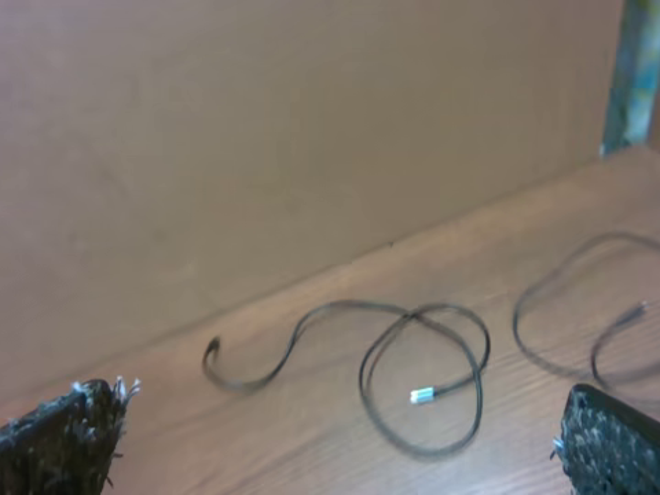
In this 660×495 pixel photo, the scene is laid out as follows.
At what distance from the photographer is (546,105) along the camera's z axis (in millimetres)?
624

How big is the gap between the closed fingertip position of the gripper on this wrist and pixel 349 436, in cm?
49.4

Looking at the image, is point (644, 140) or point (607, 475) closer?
point (607, 475)

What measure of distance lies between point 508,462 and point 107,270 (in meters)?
0.58

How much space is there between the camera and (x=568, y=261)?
0.60 m

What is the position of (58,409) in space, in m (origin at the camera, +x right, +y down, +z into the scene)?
(-0.047, 0.028, 0.079)

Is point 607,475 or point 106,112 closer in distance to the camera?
point 607,475

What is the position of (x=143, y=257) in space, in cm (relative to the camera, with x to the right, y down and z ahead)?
(-26.8, 1.5, 65.4)

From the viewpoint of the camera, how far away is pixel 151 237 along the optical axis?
2.079 feet

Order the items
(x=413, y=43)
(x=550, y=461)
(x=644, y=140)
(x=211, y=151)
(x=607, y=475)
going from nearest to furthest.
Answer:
(x=607, y=475)
(x=550, y=461)
(x=413, y=43)
(x=211, y=151)
(x=644, y=140)

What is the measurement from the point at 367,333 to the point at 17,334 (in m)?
0.54

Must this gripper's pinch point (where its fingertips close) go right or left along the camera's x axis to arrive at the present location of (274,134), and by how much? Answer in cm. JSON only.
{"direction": "left", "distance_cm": 7.4}

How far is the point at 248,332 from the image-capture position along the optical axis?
28.15 inches

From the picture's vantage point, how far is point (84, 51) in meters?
0.47

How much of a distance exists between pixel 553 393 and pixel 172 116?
0.55 metres

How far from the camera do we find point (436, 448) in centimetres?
50.3

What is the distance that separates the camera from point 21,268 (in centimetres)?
62.3

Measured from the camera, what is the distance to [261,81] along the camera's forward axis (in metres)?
0.52

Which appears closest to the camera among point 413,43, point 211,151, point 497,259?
point 413,43

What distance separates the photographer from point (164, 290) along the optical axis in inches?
27.59

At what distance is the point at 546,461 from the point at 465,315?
7.91 inches

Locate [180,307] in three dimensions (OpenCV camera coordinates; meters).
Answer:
(-0.240, 0.097, 0.732)

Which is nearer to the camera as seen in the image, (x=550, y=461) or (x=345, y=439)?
(x=550, y=461)

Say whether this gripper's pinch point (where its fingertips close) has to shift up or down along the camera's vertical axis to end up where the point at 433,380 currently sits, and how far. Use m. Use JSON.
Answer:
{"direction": "down", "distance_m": 0.133}

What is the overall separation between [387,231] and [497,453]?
14.10 inches

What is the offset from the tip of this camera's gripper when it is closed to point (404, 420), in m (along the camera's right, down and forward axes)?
(0.088, 0.175, 0.443)

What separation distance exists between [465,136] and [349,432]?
43.1 centimetres
